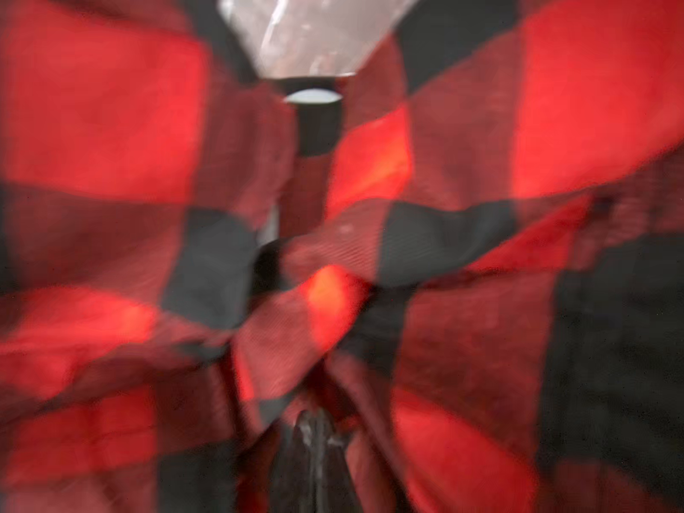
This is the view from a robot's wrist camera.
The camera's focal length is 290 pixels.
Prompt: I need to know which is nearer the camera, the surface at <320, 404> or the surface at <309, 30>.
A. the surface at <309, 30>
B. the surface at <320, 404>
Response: B. the surface at <320, 404>

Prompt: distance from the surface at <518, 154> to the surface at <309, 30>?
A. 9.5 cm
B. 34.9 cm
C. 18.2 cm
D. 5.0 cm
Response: C. 18.2 cm

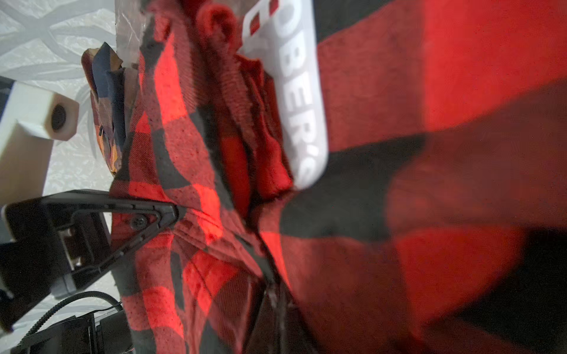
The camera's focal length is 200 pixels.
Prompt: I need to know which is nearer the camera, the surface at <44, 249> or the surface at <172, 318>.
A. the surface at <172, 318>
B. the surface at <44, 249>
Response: B. the surface at <44, 249>

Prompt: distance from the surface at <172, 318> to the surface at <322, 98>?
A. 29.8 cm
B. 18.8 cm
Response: B. 18.8 cm

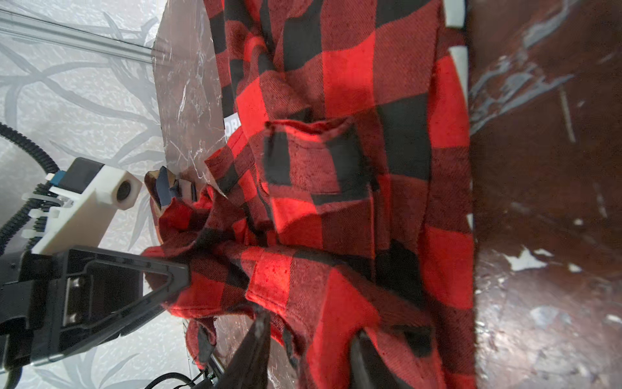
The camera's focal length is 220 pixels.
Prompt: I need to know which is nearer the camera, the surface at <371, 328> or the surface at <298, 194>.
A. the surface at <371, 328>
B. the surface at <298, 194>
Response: A. the surface at <371, 328>

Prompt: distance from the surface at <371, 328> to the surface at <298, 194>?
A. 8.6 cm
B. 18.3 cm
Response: A. 8.6 cm

